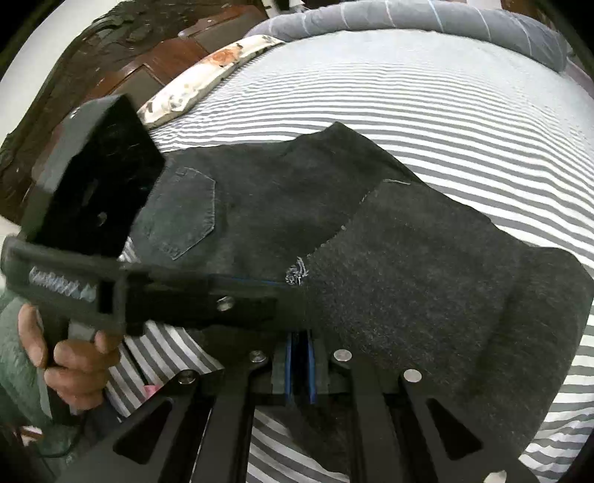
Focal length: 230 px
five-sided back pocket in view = Yes
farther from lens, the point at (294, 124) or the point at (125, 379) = The point at (294, 124)
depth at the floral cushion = 19.9 inches
